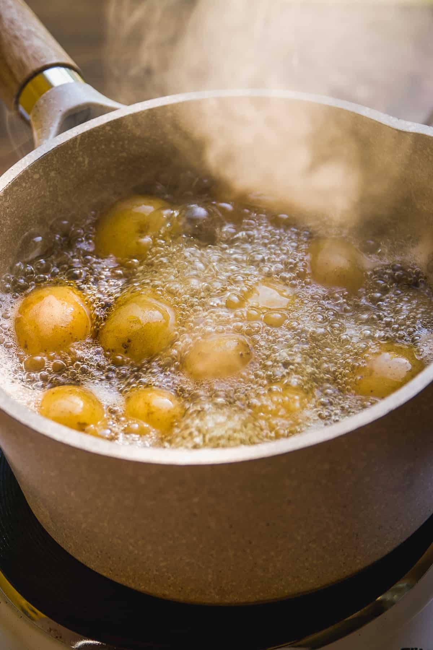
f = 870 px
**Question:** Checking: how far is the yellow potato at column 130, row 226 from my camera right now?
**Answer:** Looks like 39.0 centimetres.

